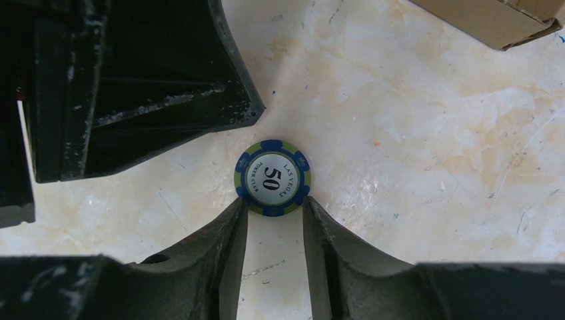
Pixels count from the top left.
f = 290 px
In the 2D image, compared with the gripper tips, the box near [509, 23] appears higher.
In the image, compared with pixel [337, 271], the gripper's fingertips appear higher.
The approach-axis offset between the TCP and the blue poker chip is 9 millimetres.
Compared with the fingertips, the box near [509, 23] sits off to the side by 100 millimetres right.
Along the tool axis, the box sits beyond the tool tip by 42 millimetres.
